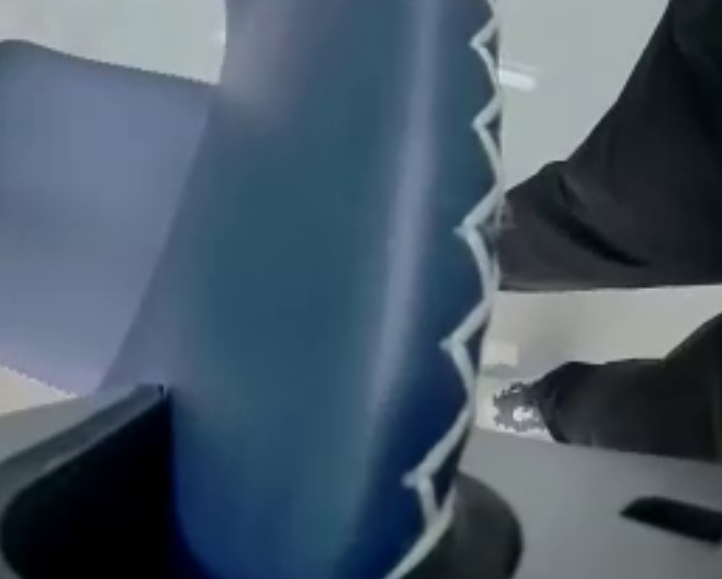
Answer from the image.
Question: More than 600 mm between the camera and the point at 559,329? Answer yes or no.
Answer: Yes.

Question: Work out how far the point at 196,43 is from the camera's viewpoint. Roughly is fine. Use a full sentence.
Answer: The distance from the camera to the point at 196,43 comes out to 891 mm.

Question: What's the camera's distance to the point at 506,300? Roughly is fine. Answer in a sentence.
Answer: Relative to the camera, the point at 506,300 sits at a depth of 913 mm.

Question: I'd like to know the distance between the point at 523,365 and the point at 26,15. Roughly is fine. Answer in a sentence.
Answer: The direct distance between the point at 523,365 and the point at 26,15 works out to 1630 mm.

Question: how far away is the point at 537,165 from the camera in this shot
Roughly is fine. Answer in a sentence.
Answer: From the viewpoint of this photo, the point at 537,165 is 954 mm away.

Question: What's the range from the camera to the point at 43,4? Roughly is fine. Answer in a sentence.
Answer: From the viewpoint of this photo, the point at 43,4 is 850 mm away.

